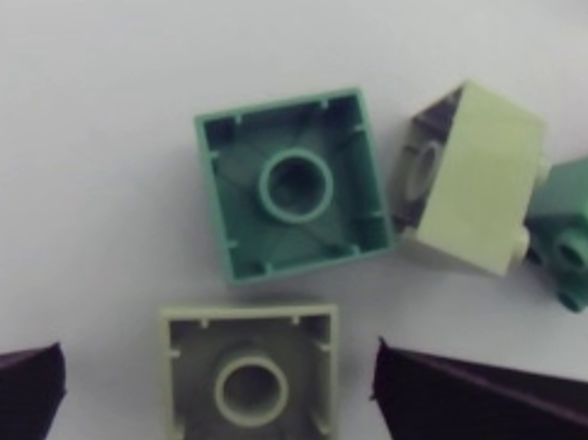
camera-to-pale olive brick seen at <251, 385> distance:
0.101 m
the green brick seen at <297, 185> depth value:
0.102 m
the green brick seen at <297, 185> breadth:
0.030 m
